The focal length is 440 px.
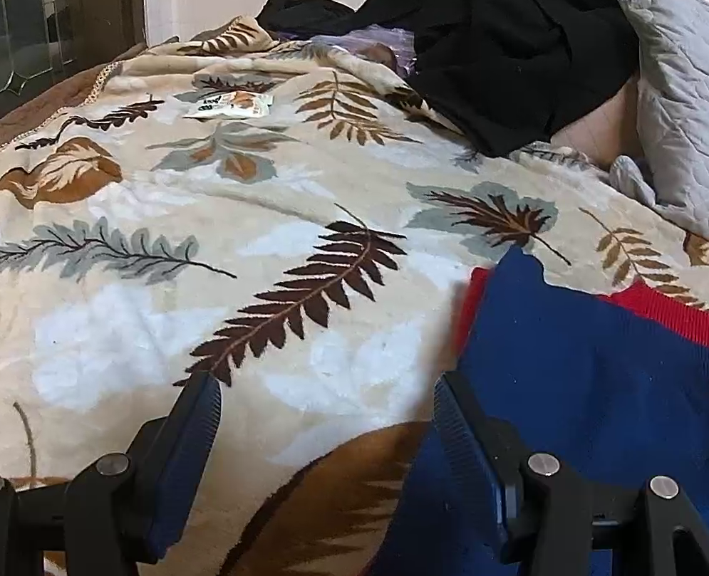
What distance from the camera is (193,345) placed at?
23.1 cm

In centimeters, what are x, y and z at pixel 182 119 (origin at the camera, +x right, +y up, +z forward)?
(-20.1, 19.7, 45.8)

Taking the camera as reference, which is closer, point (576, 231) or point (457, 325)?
point (457, 325)

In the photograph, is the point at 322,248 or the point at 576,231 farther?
the point at 576,231

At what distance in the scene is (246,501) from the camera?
0.565ft

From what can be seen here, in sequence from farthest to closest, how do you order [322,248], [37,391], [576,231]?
1. [576,231]
2. [322,248]
3. [37,391]

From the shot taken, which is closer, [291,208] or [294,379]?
[294,379]

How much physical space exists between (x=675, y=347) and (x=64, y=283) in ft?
1.376

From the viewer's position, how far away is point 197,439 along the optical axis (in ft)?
0.307

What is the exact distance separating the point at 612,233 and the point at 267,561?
415 millimetres

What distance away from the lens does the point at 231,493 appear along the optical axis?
0.569ft

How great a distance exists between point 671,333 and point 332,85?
47.1 centimetres

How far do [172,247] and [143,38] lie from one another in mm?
1027

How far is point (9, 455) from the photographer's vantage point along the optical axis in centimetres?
15.4

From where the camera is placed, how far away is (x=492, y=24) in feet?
1.587

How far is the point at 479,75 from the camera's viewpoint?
1.622 ft

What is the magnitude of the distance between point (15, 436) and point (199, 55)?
0.603 meters

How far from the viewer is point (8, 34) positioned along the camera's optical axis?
595 millimetres

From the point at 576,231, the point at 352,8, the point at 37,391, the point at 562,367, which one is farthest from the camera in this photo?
the point at 352,8

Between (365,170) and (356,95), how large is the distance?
0.169m

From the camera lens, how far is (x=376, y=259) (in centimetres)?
31.0

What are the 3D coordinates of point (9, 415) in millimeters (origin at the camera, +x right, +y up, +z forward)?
(-178, -70, 169)

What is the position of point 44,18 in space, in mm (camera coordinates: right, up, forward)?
(-695, 610, 662)
